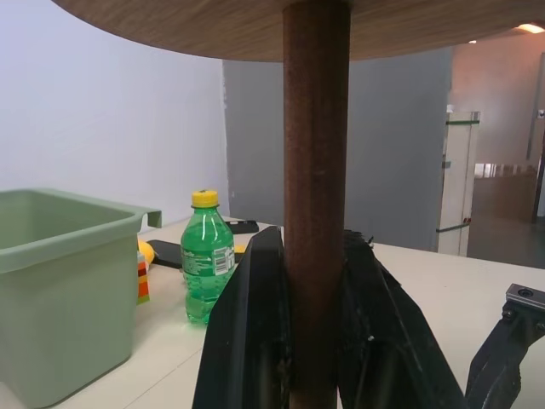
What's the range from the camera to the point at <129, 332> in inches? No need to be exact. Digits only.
13
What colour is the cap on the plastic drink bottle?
The cap on the bottle is yellow.
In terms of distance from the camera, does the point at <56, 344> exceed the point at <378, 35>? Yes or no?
yes
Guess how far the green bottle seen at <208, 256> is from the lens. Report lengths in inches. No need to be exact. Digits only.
15
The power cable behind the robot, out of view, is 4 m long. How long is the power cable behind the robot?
The power cable is 4 m long.
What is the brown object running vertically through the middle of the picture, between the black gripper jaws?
A brown rod or handle.
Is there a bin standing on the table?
Yes, there is a bin on the table.
